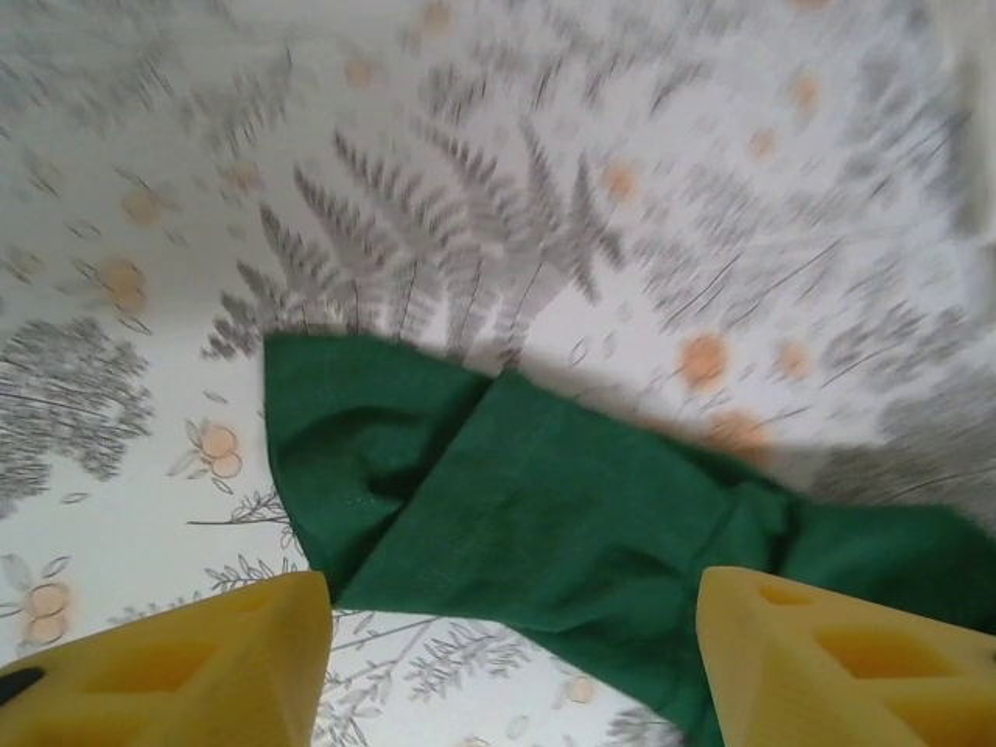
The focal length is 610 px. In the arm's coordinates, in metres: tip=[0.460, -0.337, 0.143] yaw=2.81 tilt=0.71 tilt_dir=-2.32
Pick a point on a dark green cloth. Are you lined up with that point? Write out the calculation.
Dark green cloth: pixel (452, 490)
Going straight down, the gripper lands at: (404, 544)
Offset right in the picture ~ 0.015 m
Offset up in the picture ~ 0.016 m
Picture right, in the arm's axes = (cos(yaw), sin(yaw)) = (cos(2.81), sin(2.81)) = (-0.946, 0.326)
Picture up, in the arm's axes = (-sin(yaw), cos(yaw)) = (-0.326, -0.946)
Move = offset right * picture right + offset up * picture up = 0.015 * (-0.946, 0.326) + 0.016 * (-0.326, -0.946) = (-0.019, -0.010) m
Goal = tip + move = (0.460, -0.337) + (-0.019, -0.010) = (0.441, -0.347) m
Distance to move = sqrt((-0.019)**2 + (-0.010)**2) = 0.021 m
Lined up (within 0.02 m)? 0.021 >= 0.02, so no
